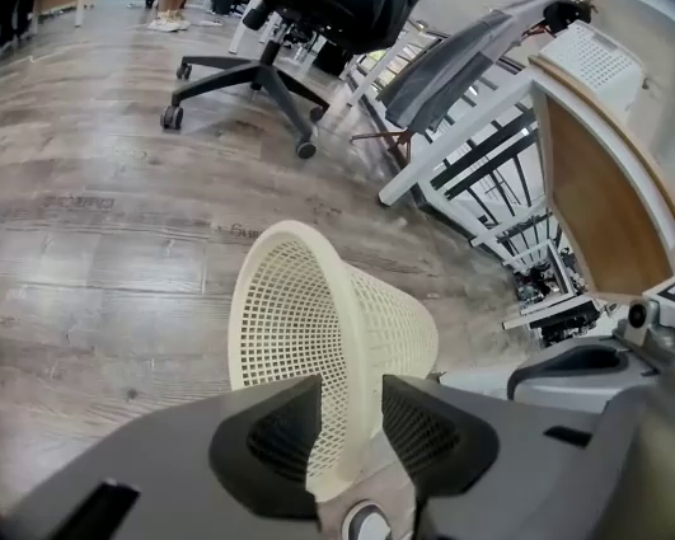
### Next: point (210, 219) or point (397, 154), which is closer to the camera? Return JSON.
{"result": "point (210, 219)"}

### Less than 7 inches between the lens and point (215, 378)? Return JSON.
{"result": false}

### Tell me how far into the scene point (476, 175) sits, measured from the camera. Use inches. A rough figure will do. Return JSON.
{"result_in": 36}

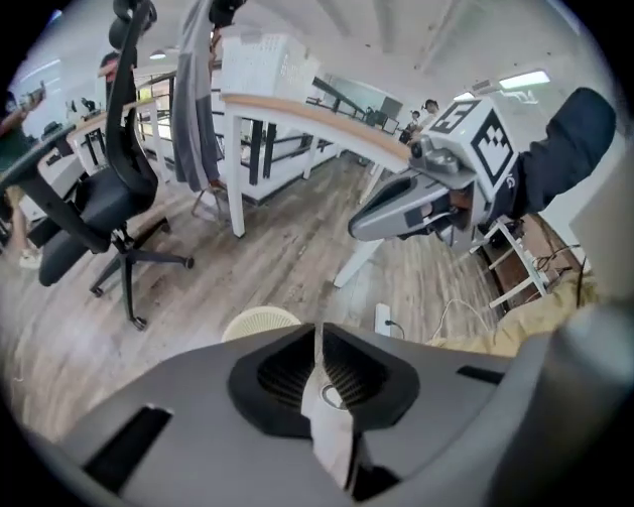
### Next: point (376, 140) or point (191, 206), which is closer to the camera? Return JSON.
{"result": "point (376, 140)"}

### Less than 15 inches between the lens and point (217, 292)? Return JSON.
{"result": false}

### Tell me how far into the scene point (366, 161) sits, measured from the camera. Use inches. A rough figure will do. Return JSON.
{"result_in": 107}

